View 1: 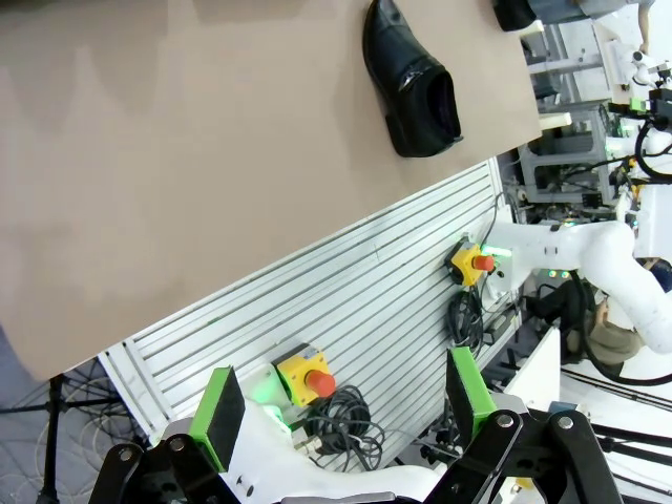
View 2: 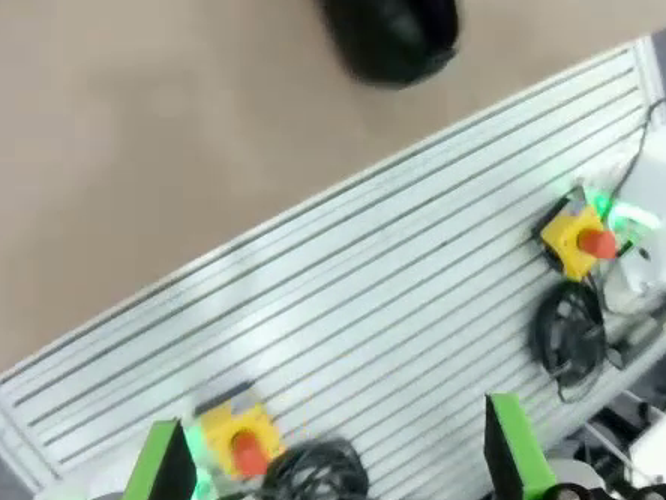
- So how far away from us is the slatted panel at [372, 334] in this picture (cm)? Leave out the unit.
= 66.1
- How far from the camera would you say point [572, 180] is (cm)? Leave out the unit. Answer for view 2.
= 70.9
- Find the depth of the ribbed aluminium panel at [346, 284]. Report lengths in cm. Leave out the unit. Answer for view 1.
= 71.7
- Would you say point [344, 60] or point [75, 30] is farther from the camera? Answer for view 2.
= point [344, 60]
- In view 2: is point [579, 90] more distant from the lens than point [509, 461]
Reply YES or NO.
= YES.
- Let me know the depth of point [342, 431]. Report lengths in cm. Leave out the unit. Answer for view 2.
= 68.4
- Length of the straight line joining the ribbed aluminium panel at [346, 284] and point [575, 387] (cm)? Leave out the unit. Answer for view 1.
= 309.3
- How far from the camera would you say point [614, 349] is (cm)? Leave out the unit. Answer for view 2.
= 79.8
